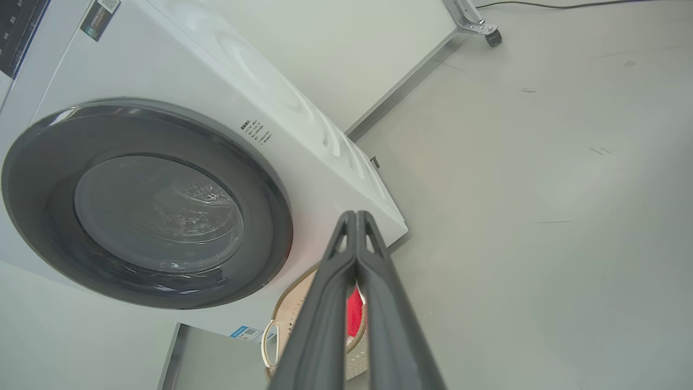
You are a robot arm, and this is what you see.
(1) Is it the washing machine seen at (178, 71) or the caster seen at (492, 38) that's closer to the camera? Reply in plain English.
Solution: Looking at the washing machine seen at (178, 71) and the caster seen at (492, 38), the camera sits closer to the washing machine.
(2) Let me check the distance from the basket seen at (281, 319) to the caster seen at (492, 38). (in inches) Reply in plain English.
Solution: Measured point to point, the basket seen at (281, 319) and the caster seen at (492, 38) are 39.8 in apart.
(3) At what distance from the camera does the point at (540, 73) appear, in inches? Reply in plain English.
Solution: The distance from the camera to the point at (540, 73) is 25.3 in.
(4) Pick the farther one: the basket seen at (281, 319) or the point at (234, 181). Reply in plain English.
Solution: Out of the basket seen at (281, 319) and the point at (234, 181), the one further from the camera is the basket seen at (281, 319).
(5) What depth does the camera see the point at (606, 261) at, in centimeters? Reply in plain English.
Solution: In camera coordinates, the point at (606, 261) has a depth of 35.8 cm.
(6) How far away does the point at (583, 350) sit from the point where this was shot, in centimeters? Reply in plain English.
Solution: The z-distance from the camera to the point at (583, 350) is 32.3 cm.
